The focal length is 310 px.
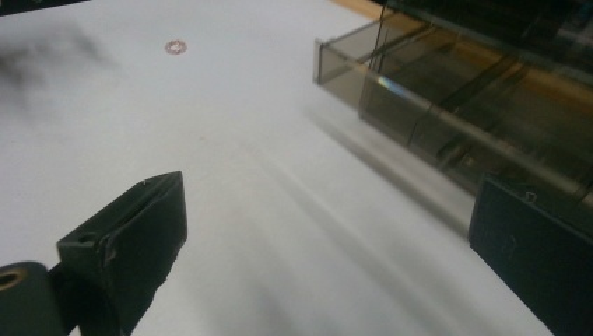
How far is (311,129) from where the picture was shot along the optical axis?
0.903 feet

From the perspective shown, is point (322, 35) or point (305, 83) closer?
point (305, 83)

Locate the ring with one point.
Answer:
(175, 46)

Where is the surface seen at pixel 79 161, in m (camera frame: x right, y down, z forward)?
(-0.175, -0.005, 0.244)

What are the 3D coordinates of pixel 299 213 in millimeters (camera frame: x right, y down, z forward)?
(3, 33, 216)

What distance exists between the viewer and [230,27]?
16.10 inches

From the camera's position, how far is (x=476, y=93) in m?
0.20

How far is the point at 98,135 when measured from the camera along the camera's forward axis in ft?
0.87

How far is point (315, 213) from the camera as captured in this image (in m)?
0.22

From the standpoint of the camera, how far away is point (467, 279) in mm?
187

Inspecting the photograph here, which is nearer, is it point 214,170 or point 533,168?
point 533,168

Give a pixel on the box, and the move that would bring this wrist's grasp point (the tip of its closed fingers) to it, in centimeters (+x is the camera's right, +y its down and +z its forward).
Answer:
(476, 91), offset (10.9, -5.6, 8.5)

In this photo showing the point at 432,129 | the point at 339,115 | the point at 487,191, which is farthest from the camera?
the point at 339,115

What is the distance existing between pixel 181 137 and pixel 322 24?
0.880 feet

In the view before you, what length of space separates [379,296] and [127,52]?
0.37 meters

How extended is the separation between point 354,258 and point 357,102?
9.8cm

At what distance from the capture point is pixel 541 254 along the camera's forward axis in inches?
2.72

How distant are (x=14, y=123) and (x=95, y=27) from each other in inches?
7.66

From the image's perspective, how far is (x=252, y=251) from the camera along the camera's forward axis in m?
0.20
